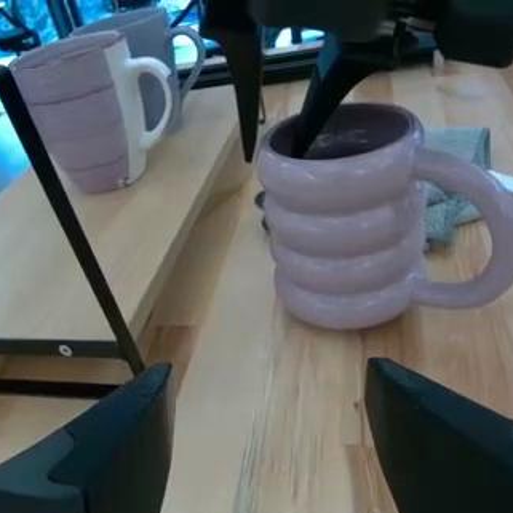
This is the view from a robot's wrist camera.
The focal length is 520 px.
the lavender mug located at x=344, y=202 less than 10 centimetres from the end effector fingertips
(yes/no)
no
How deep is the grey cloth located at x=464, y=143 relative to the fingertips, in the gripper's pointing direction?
Around 33.4 centimetres forward.
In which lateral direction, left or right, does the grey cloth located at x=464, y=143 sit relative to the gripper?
right
